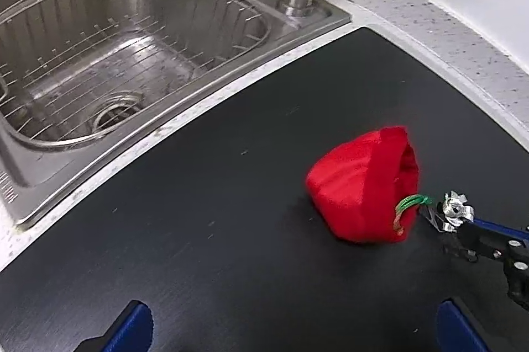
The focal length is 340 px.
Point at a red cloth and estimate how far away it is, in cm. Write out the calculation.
Location: (357, 185)
Edge pixels: (349, 141), (387, 242)
Apparent size = sqrt((387 - 349)^2 + (242 - 141)^2) = 108 px
True size ≈ 6.2 cm
Distance = focal length * true size / apparent size = 340 * 6.2 / 108 = 19.5 cm
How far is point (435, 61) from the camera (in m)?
0.36
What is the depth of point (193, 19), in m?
0.39
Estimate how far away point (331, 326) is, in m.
0.18
